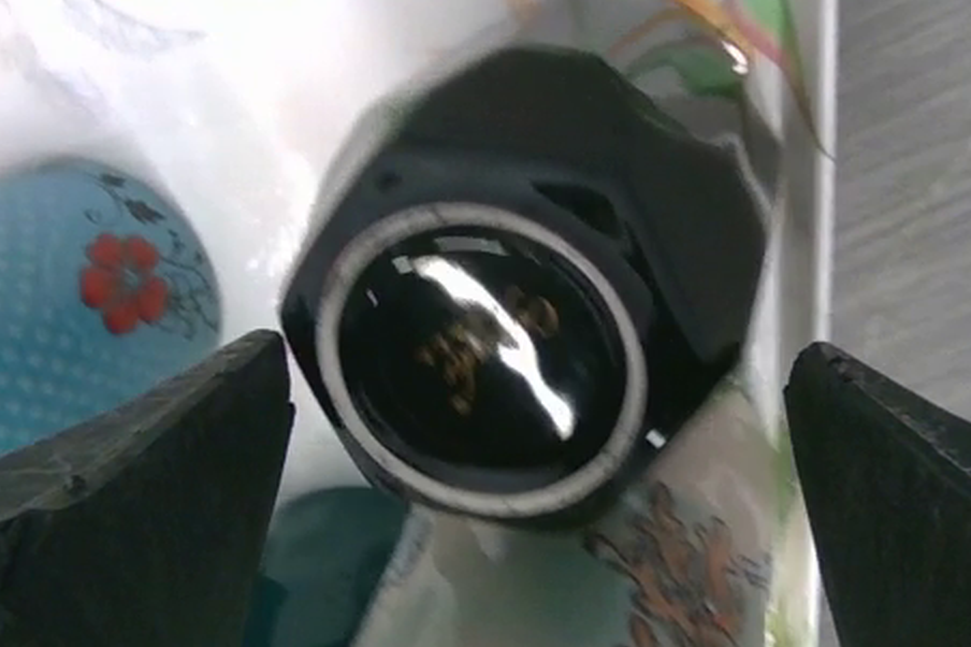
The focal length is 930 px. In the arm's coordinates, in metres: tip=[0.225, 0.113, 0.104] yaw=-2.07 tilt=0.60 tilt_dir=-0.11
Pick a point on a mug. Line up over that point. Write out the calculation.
Mug: pixel (7, 314)
Where the gripper would land: (536, 362)
Error right in the picture: about -0.129 m
Error up in the picture: about -0.016 m (as if seen from straight overhead; perspective puts the point's pixel above the landing spot)
Picture right, in the arm's axes = (cos(yaw), sin(yaw)) = (cos(-2.07), sin(-2.07)) = (-0.479, -0.878)
Picture up, in the arm's axes = (-sin(yaw), cos(yaw)) = (0.878, -0.479)
Move = error right * picture right + error up * picture up = -0.129 * (-0.479, -0.878) + (-0.016) * (0.878, -0.479) = (0.048, 0.121) m
Target = tip + move = (0.225, 0.113) + (0.048, 0.121) = (0.273, 0.234) m
Distance to move = sqrt(0.048^2 + 0.121^2) = 0.130 m
Lined up before the move (within 0.02 m)? 0.130 >= 0.02, so no
